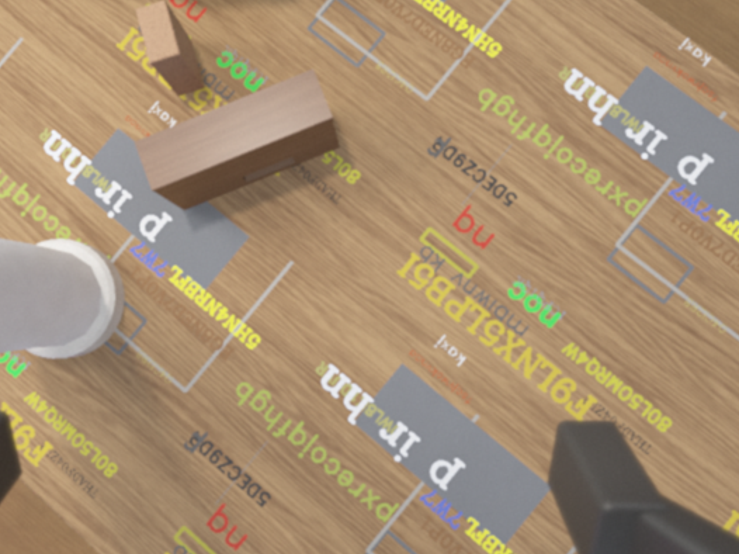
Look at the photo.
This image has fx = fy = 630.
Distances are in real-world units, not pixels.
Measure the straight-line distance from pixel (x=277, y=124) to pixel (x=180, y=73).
~0.10 m
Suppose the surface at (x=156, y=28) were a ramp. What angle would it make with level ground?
~0°
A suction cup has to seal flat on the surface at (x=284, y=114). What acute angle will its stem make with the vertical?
~0°
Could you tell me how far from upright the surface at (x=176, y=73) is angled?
~0°
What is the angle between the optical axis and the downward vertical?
~6°
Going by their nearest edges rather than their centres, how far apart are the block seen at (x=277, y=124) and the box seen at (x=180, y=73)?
~0.05 m
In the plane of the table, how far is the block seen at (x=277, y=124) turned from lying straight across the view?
~21°
